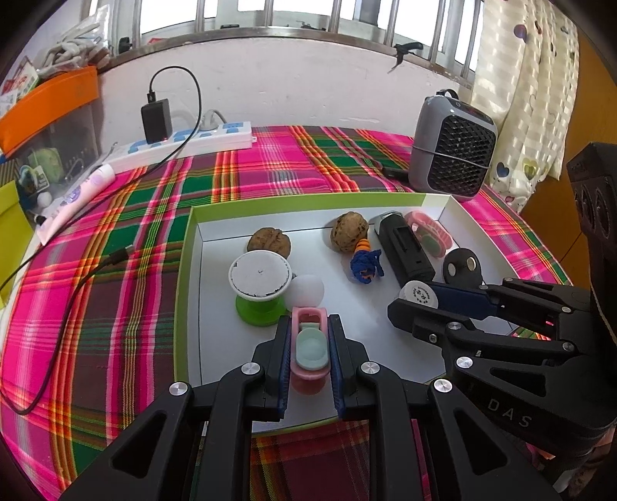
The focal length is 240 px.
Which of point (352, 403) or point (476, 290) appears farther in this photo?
point (476, 290)

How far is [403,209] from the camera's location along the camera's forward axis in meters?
0.20

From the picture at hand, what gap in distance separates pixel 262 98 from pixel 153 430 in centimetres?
52.5

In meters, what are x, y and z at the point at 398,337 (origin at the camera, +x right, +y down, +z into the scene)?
(0.057, 0.047, 0.137)

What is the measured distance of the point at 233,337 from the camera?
127mm

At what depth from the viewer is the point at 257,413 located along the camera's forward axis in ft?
0.21

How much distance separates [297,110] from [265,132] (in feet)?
0.42

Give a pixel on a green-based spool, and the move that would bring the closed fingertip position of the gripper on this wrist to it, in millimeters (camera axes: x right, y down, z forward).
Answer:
(259, 283), offset (-24, -24, -14)

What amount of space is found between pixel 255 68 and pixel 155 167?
11.27 inches

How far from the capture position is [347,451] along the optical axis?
90 mm

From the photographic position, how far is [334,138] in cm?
37.8

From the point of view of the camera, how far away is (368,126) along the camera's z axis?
19.49 inches

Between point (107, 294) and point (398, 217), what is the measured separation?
24.3 centimetres

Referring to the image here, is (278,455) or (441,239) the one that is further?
(441,239)

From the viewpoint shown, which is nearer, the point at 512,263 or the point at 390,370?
the point at 390,370

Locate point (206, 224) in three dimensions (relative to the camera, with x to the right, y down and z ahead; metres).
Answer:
(-0.076, -0.027, 0.163)

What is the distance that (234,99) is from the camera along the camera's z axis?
38.4cm

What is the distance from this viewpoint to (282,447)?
0.09 metres
